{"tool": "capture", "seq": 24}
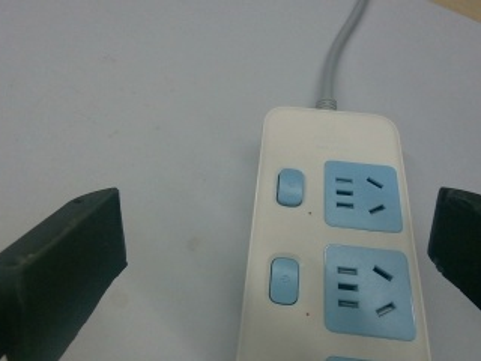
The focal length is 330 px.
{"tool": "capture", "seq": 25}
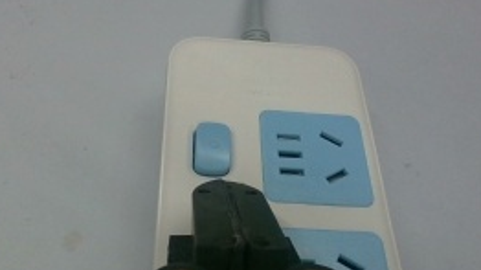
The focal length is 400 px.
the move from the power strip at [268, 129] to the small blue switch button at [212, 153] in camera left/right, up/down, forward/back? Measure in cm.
Left: 1.9cm, then down: 0.9cm, then back: 0.8cm.

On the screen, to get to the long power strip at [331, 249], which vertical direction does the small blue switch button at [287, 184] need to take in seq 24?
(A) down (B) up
A

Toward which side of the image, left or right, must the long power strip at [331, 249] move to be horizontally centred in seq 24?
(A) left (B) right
A

